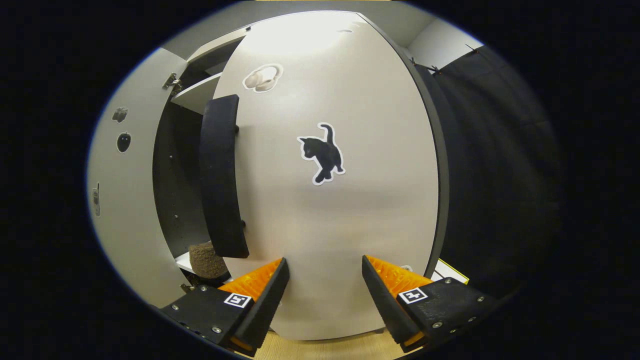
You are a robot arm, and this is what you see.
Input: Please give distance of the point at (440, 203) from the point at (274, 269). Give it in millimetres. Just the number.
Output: 188
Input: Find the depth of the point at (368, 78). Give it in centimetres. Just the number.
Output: 13.3
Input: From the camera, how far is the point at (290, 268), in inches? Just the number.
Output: 5.3
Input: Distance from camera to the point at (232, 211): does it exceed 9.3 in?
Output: nope
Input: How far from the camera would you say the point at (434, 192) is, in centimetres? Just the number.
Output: 14.3
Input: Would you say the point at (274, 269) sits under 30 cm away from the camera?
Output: yep
